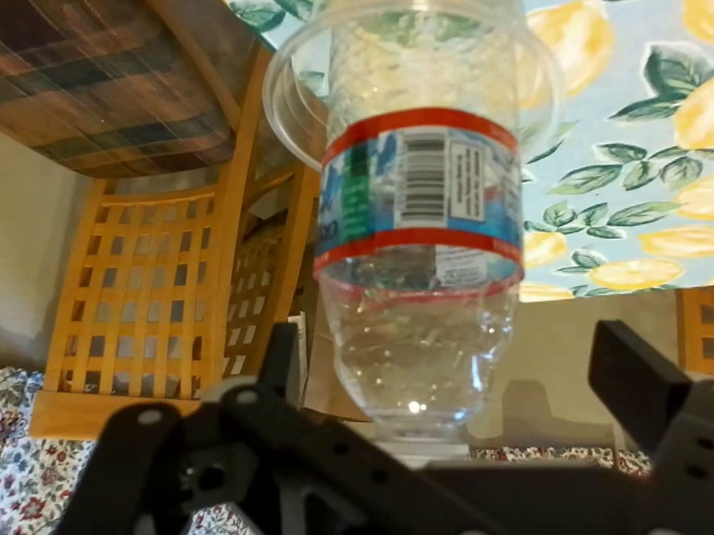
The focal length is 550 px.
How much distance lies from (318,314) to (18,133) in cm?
66.6

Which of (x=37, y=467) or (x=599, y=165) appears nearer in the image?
(x=599, y=165)

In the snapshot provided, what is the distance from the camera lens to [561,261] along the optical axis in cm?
52.8

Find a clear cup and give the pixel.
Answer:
(285, 111)

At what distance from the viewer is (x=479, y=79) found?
0.560 feet

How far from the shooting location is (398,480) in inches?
3.26

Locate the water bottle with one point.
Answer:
(420, 276)

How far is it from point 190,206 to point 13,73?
342 mm

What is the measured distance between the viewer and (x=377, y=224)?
0.153 metres

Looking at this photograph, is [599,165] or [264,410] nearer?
[264,410]

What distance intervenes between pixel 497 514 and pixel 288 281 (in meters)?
1.030

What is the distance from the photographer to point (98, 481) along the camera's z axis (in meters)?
0.088

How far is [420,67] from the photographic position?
6.65 inches

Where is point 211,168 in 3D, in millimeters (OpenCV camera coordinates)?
(-270, -184, 1009)

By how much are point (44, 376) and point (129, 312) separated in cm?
23.8

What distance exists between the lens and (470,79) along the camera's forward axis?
0.555 ft

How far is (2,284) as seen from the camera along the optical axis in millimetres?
1063

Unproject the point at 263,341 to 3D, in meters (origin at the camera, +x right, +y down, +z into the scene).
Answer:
(-0.180, 0.143, 1.044)
